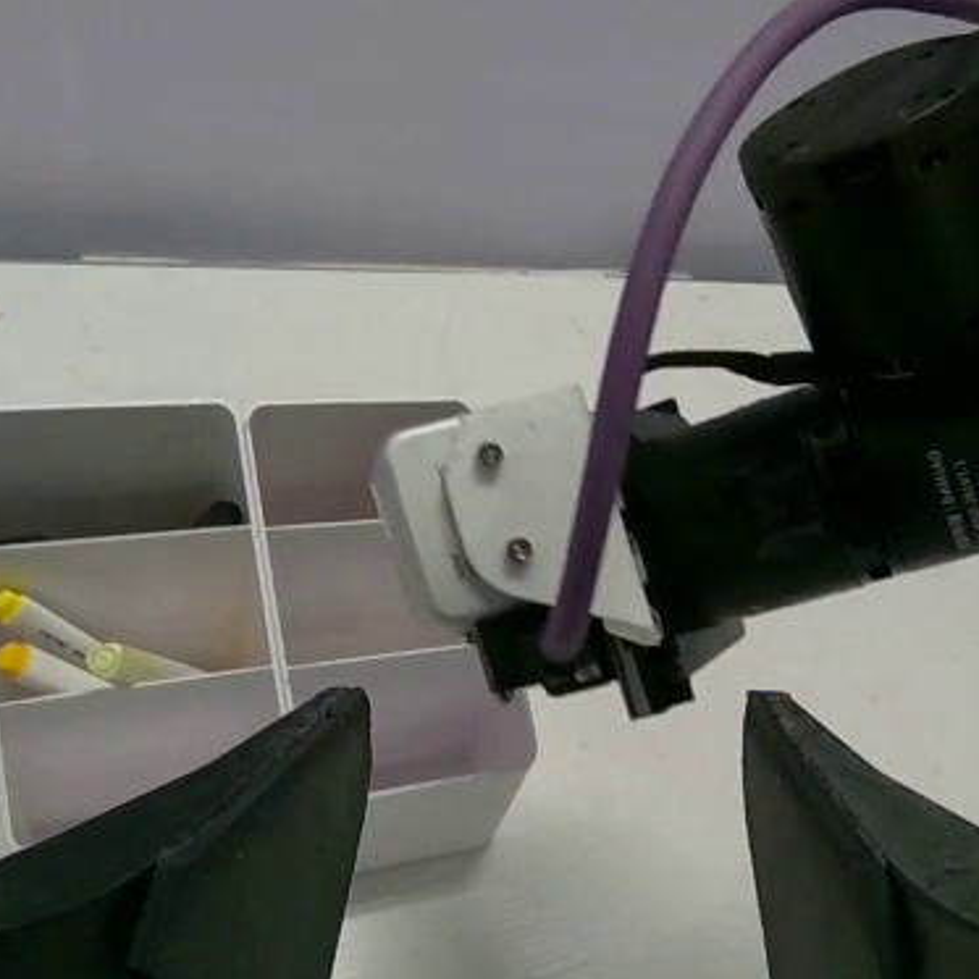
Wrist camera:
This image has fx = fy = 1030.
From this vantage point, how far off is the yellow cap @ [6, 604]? About 14.3 inches
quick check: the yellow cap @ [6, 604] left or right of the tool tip Left
